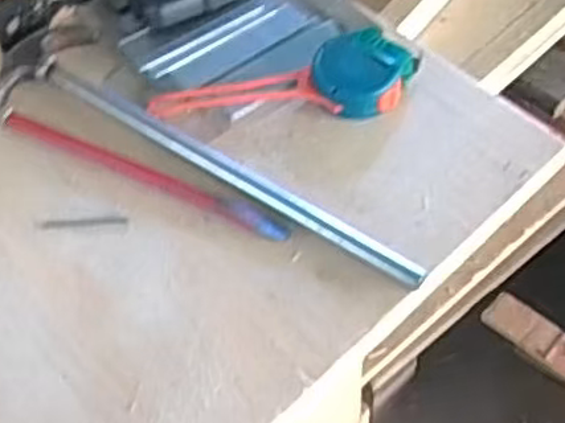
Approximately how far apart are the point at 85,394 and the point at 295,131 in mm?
240

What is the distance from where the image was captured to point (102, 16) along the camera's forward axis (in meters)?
0.708

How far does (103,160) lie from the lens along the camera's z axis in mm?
626

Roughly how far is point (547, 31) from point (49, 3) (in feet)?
2.089

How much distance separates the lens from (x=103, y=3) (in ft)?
2.356

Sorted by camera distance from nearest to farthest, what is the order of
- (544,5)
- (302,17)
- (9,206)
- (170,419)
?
(170,419)
(9,206)
(302,17)
(544,5)

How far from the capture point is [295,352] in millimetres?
537

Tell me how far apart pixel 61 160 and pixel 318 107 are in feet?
0.634

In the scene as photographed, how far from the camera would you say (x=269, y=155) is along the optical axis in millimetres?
629

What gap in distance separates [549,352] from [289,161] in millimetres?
554

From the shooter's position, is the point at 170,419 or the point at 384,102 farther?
the point at 384,102

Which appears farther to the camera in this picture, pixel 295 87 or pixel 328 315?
pixel 295 87

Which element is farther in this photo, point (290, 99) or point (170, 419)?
point (290, 99)

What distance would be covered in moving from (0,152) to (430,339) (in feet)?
2.015

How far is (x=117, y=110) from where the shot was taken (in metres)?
0.643

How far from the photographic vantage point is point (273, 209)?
0.589 m

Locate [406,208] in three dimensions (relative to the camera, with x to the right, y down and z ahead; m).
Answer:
(0.085, -0.002, 0.594)

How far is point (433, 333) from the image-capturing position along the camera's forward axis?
3.500 ft

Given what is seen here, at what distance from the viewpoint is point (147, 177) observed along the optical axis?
614 millimetres

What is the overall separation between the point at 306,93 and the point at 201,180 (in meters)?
0.106

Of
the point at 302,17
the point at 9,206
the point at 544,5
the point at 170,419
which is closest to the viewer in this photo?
the point at 170,419

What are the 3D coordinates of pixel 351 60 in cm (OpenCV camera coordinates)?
(5.0, -10.9, 62.5)

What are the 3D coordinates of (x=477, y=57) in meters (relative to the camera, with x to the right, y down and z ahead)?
(0.232, -0.184, 1.038)
